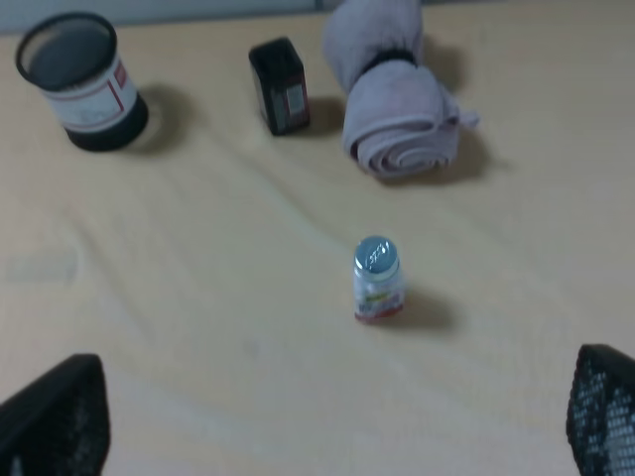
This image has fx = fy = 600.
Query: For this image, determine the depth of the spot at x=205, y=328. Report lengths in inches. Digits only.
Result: 19.4
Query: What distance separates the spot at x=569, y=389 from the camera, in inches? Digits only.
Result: 17.4
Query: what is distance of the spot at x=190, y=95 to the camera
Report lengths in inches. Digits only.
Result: 24.6
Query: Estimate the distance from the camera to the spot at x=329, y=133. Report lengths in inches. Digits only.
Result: 23.0
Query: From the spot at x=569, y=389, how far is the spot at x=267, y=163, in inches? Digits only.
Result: 12.7
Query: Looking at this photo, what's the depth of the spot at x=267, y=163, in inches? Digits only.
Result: 22.6
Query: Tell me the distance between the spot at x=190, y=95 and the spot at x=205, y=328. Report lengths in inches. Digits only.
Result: 10.3
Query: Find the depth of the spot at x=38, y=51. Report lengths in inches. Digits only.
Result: 21.4
